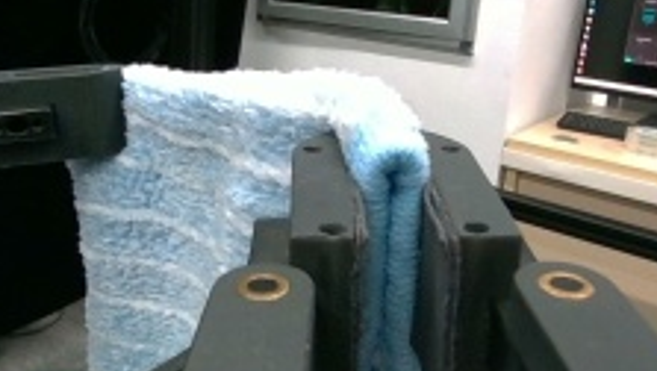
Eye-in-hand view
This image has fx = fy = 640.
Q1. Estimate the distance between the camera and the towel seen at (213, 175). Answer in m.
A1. Roughly 0.167 m.

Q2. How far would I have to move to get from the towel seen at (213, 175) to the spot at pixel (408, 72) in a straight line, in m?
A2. It's about 1.398 m.

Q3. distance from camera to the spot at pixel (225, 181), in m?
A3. The depth is 0.160 m.

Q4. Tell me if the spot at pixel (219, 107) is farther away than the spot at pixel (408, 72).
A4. no

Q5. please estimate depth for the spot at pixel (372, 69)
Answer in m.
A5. I'd say 1.576 m.

